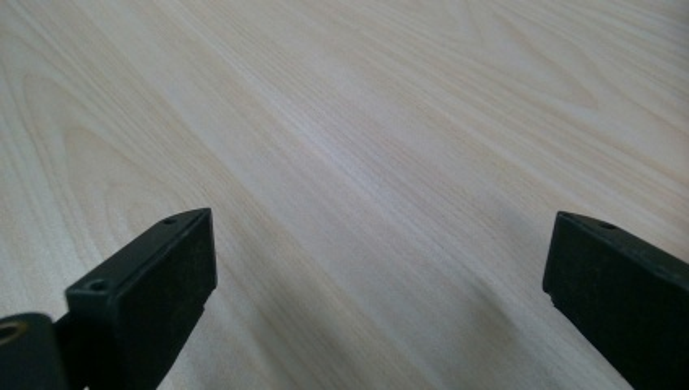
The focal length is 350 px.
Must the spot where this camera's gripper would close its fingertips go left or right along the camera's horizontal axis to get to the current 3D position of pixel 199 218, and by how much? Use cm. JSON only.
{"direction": "left", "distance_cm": 4.2}

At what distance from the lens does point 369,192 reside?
131 millimetres

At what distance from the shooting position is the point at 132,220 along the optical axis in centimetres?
12.6

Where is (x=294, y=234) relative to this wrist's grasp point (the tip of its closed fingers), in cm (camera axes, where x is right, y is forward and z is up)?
(-2.6, 1.1, -0.7)

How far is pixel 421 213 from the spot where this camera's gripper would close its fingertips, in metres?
0.024

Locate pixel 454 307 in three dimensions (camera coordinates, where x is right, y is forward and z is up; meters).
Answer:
(0.035, 0.111, -0.036)

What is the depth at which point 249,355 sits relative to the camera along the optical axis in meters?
0.105

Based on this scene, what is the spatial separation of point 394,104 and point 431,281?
0.248 feet

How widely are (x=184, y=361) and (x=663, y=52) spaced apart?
23.7 cm

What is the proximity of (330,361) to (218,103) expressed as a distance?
0.112 m

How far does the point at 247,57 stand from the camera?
0.164 metres

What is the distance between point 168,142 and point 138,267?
0.308 feet

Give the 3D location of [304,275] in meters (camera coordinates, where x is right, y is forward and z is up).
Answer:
(-0.013, 0.116, -0.027)

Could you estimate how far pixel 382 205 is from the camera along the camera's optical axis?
0.128 m

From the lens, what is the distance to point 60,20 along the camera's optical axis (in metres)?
0.179

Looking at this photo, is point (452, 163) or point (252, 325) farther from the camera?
point (452, 163)

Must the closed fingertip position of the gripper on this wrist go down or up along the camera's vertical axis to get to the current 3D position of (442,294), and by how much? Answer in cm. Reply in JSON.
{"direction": "down", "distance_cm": 2.6}

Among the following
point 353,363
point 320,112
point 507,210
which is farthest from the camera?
point 320,112

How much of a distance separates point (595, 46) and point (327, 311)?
175 mm

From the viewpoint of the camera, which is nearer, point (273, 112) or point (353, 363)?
point (353, 363)

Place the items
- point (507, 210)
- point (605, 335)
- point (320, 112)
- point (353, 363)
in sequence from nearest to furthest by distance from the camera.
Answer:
1. point (605, 335)
2. point (353, 363)
3. point (507, 210)
4. point (320, 112)

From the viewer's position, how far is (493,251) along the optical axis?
0.394 ft

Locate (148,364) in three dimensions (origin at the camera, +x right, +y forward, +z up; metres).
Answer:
(-0.035, 0.062, -0.030)

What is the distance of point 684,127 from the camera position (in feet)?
0.474

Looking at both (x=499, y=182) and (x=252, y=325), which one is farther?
(x=499, y=182)

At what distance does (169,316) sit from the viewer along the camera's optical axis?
69mm

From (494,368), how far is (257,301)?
7.4 cm
